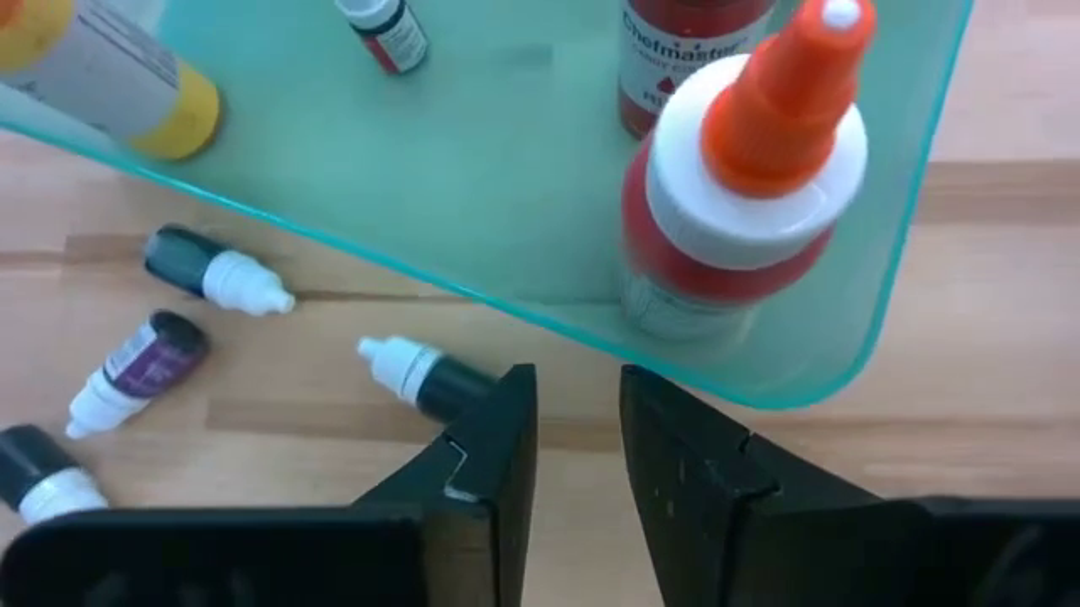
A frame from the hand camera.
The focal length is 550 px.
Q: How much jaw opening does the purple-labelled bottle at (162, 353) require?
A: 1.8cm.
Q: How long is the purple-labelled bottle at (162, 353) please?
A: 5.2cm.
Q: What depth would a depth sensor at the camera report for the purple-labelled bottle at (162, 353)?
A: 16.6cm.
